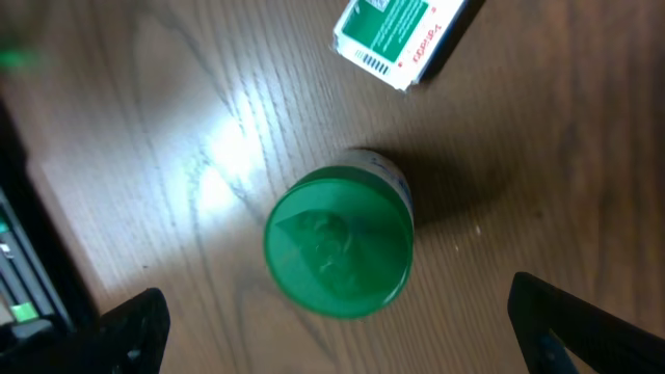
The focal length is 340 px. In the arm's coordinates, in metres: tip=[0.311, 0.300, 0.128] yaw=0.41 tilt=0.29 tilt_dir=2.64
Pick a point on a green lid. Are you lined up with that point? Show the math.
Green lid: at (338, 228)
Where the gripper would land: (350, 248)
Gap right in the image ≈ -0.005 m
Gap up in the image ≈ 0.008 m
Image right, in the arm's axes = (cos(yaw), sin(yaw)) = (cos(0.41), sin(0.41)) = (0.917, 0.399)
Image up, in the arm's axes = (-sin(yaw), cos(yaw)) = (-0.399, 0.917)
Move = gap right × image right + gap up × image up = -0.005 × (0.917, 0.399) + 0.008 × (-0.399, 0.917) = (-0.008, 0.005) m
Goal = tip + move = (0.311, 0.300) + (-0.008, 0.005) = (0.303, 0.305) m
Length of the move = √((-0.008)² + 0.005²) = 0.009 m
Lined up (within 0.02 m)? 0.009 < 0.02, so yes
